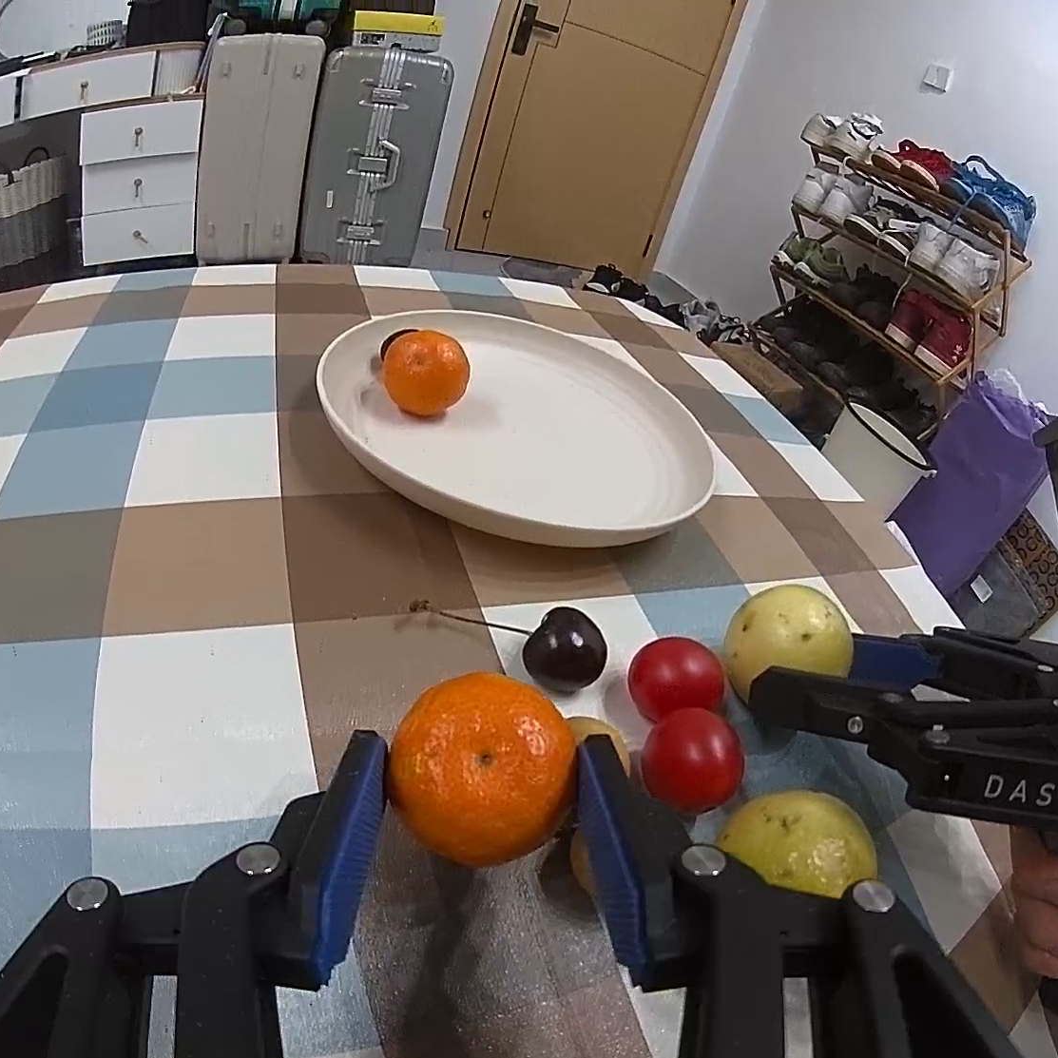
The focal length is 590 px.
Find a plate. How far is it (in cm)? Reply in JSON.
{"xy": [593, 476], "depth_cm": 34.5}
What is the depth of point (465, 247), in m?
2.38
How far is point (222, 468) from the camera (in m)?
0.28
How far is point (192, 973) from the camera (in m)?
0.05
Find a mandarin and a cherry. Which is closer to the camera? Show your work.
Mandarin: at (427, 374), depth ≈ 31.8 cm
Cherry: at (565, 649), depth ≈ 22.6 cm
Depths: 22.6 < 31.8
Closer: cherry
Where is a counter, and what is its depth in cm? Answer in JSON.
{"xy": [23, 571], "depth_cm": 20.6}
